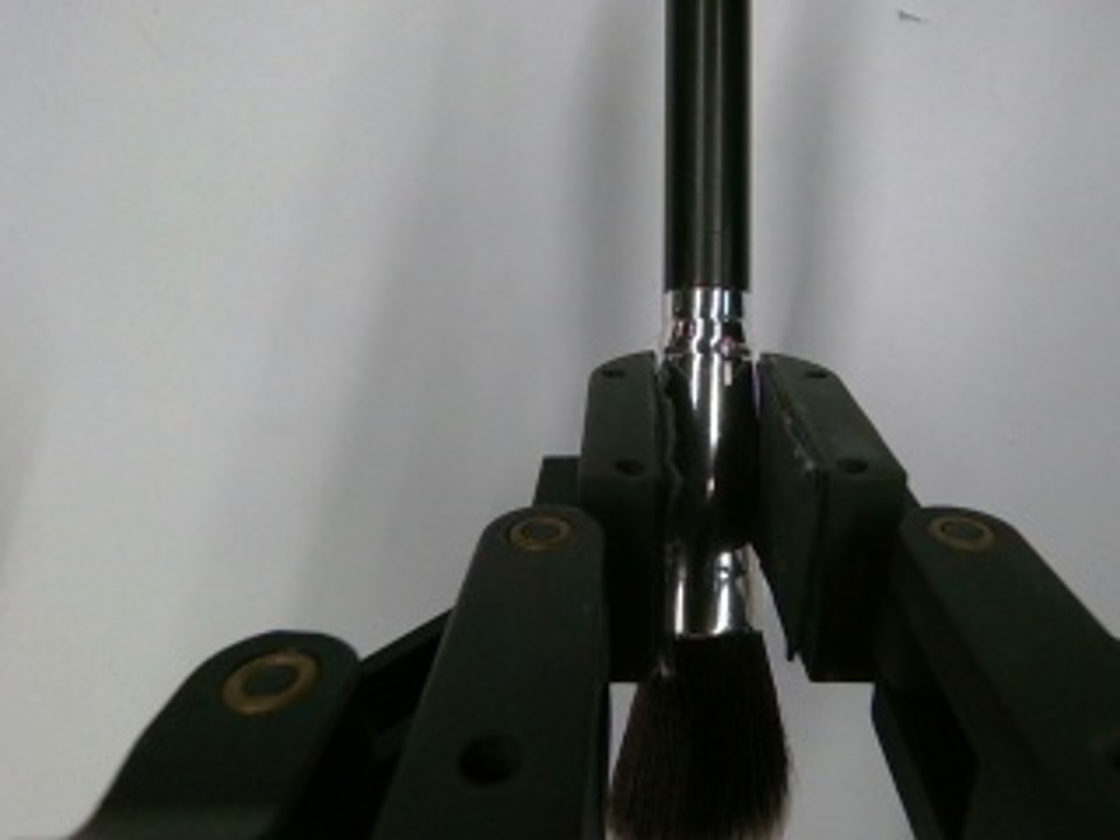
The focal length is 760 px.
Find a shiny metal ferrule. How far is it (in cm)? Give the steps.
Pixel: (705, 372)
Edge pixels: (705, 288), (715, 634)
Size in the image = sqrt((715 - 705)^2 + (634 - 288)^2) = 346 px
Physical size: about 4.1 cm
Depth = focal length * physical size / size in the image = 760 * 4.1 / 346 = 9.0 cm
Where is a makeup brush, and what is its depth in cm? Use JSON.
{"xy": [701, 761], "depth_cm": 8.5}
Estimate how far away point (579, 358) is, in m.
0.15
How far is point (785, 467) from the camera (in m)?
0.08
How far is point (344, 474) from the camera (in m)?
0.15
